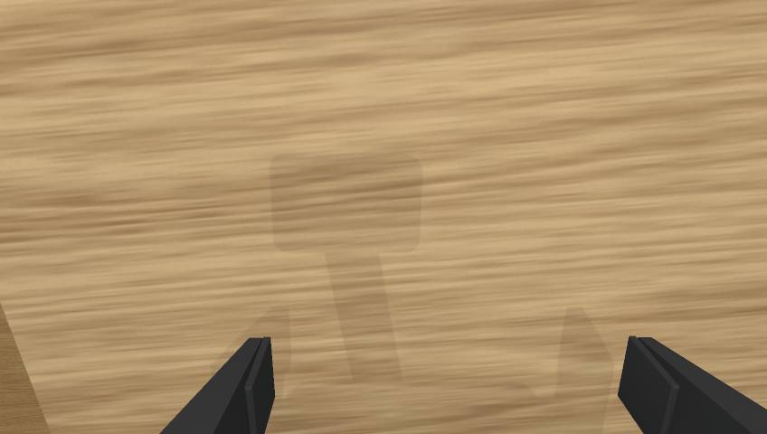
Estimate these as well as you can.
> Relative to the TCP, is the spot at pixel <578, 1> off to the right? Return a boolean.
true
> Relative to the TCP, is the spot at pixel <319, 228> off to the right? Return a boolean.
false
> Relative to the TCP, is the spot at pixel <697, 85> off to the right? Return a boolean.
true
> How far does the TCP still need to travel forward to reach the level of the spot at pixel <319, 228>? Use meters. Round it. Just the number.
0.03
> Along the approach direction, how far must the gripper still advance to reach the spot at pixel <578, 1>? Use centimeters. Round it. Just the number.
3
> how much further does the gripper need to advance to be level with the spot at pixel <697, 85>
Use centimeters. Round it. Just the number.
3
